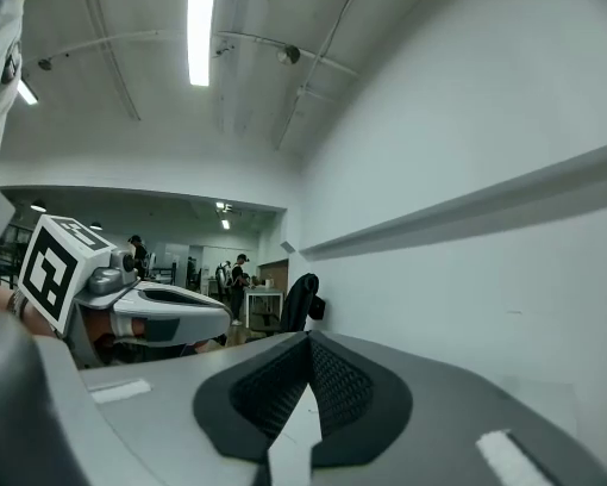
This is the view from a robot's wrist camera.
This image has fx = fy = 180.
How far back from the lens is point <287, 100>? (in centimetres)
approx. 204 cm

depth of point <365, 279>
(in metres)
approx. 1.42 m

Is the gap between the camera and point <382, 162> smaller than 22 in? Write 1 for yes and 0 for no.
0

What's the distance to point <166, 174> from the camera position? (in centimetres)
approx. 220 cm

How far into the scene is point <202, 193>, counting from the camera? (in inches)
approx. 94 in

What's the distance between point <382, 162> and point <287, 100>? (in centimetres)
approx. 180 cm

